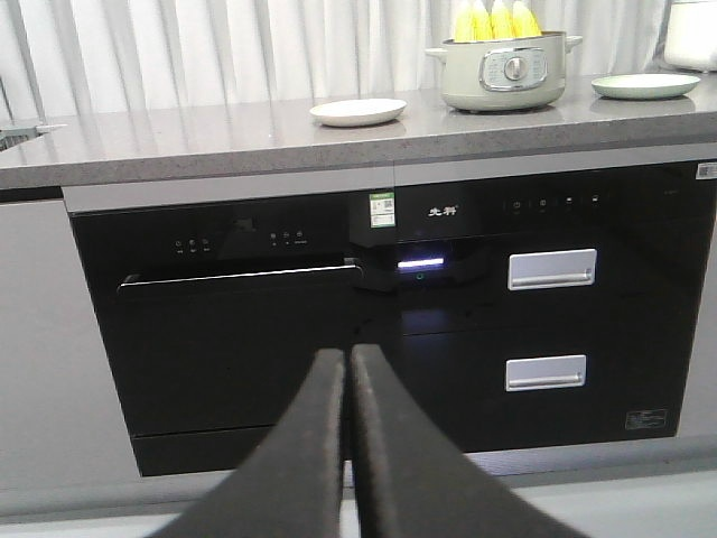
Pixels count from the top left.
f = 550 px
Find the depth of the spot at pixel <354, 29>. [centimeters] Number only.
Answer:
148.0
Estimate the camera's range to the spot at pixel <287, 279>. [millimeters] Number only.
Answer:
1033
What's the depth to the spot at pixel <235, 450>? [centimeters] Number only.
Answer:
119.7
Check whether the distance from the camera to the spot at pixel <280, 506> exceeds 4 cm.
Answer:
Yep
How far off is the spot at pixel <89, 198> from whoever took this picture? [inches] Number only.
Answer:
38.5
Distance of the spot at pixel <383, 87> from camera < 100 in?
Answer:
Yep
